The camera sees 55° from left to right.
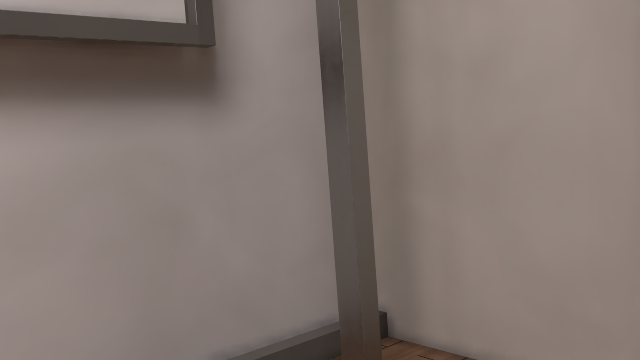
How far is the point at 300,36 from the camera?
1.841 meters

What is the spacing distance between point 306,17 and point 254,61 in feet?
0.816

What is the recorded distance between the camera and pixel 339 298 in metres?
1.473

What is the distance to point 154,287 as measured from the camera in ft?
5.028

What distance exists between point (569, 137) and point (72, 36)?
3.751ft

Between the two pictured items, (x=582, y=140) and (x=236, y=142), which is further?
(x=236, y=142)

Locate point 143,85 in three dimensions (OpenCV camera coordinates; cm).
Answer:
(-43.8, -23.5, 151.3)

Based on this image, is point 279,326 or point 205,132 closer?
point 205,132

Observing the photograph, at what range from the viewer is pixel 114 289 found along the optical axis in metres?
1.465

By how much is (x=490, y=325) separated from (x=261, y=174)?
75.8cm

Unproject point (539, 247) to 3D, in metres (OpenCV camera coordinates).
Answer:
(0.548, 0.169, 1.521)

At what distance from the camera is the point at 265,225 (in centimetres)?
175.7

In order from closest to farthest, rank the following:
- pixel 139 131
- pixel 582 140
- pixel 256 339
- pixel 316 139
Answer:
pixel 582 140 → pixel 139 131 → pixel 256 339 → pixel 316 139

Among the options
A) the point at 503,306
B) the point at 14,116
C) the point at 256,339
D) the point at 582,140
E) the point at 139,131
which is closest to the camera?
the point at 14,116

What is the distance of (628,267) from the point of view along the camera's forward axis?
1.362m

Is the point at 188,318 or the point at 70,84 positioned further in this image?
the point at 188,318

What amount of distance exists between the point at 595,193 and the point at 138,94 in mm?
1113

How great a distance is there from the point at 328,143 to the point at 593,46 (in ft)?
2.091

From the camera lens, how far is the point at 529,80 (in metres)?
1.497

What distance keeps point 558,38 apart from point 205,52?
0.888 metres

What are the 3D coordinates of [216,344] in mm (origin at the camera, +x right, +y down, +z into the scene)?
(-280, 446, 1651)

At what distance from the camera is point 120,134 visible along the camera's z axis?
1.474 metres

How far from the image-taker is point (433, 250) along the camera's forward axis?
177.8 cm
